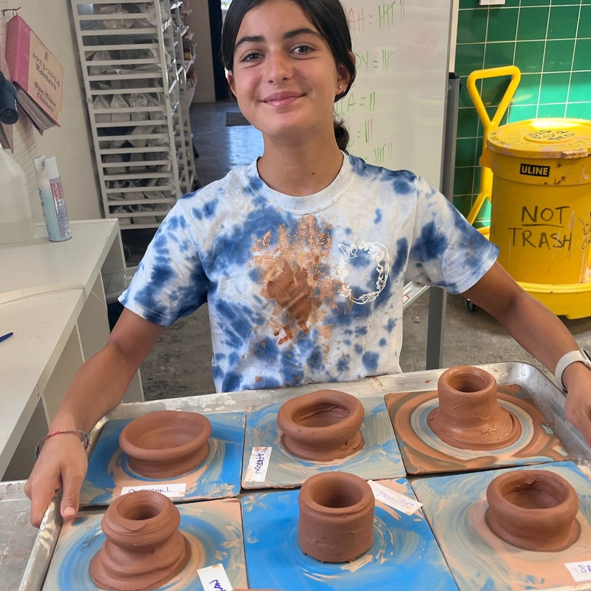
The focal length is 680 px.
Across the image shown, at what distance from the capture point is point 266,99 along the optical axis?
122 centimetres

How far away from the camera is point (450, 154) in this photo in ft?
7.73

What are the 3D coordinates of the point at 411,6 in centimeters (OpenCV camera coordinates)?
(39, -96, 227)

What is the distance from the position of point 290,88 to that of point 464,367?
22.6 inches

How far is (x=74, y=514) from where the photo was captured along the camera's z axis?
907mm

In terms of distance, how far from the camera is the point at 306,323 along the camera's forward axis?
1.31 m

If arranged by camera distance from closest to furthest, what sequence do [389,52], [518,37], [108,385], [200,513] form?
[200,513]
[108,385]
[389,52]
[518,37]

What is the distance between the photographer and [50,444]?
1.00 metres

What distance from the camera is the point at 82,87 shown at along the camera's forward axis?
3.72 m

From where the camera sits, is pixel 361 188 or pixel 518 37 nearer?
pixel 361 188

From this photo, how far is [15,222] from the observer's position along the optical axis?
6.90 ft

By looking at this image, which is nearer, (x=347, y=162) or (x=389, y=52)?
(x=347, y=162)

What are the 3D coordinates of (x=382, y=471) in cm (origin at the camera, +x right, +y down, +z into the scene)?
(13, 26, 99)

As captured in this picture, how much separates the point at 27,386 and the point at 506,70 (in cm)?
303

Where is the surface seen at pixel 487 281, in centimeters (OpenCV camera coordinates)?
(38, -3, 135)

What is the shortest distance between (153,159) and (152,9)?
82cm

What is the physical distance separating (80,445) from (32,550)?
7.6 inches

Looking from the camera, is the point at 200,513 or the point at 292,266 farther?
the point at 292,266

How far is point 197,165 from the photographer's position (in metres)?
6.14

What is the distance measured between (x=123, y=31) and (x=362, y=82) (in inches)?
73.0

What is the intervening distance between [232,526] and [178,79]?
404 centimetres

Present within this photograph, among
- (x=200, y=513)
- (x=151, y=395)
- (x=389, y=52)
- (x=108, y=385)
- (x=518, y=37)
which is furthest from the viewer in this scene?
(x=518, y=37)

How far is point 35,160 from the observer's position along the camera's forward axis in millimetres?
2138
